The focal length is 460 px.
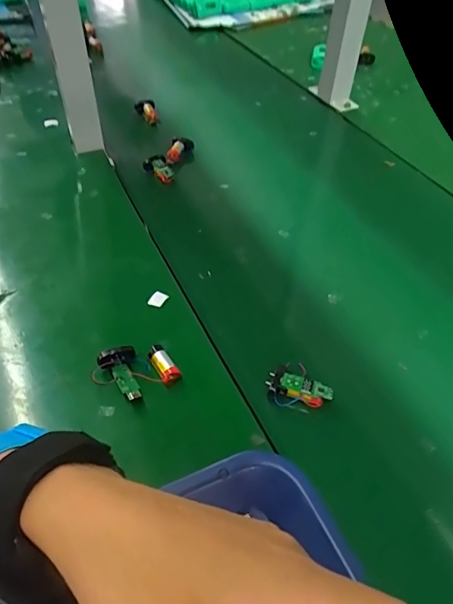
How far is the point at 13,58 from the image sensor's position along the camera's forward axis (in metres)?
0.846

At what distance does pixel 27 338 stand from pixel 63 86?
1.235ft

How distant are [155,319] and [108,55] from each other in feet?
4.511

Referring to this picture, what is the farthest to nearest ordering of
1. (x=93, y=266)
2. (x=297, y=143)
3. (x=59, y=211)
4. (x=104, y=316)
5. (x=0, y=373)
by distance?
(x=297, y=143)
(x=59, y=211)
(x=93, y=266)
(x=104, y=316)
(x=0, y=373)

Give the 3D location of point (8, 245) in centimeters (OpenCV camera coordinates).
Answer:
(-24.2, -6.3, 49.7)

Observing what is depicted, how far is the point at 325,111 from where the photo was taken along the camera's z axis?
78.4 cm

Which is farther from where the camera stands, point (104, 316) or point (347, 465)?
point (347, 465)

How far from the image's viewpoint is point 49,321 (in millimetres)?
425

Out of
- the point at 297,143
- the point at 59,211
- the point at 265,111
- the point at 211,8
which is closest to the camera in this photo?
the point at 59,211

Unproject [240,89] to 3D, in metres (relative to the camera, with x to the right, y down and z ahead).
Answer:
(0.025, -0.400, 0.852)

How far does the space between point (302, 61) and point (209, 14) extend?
1.161 feet

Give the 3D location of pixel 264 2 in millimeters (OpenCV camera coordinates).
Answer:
(97, -769, 1158)

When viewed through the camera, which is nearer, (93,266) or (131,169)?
(93,266)

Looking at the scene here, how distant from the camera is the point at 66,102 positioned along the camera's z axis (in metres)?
0.625

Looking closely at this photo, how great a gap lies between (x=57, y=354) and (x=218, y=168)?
0.371 metres

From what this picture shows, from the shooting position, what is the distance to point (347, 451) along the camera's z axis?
1.756 ft

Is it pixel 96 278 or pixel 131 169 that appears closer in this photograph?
pixel 96 278

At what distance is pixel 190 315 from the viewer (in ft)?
1.533

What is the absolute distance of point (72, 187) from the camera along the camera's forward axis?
0.604m

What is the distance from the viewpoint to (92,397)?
0.385 meters

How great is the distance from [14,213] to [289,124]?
1.523 feet

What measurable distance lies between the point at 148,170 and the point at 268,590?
1.843 ft

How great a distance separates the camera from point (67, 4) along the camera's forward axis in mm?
500
